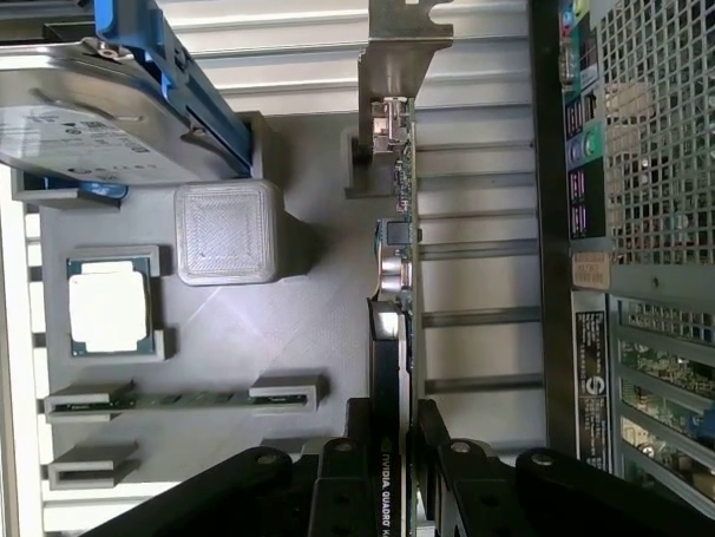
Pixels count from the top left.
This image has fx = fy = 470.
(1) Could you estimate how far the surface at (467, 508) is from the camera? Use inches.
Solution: Somewhere near 3.4 in.
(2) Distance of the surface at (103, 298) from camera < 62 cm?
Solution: yes
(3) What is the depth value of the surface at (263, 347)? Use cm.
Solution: 26.6 cm, roughly.
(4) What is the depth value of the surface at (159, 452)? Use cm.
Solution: Roughly 26.7 cm from the viewpoint.
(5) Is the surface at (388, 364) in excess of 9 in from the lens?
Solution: no
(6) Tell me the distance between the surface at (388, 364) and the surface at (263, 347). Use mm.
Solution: Roughly 133 mm.
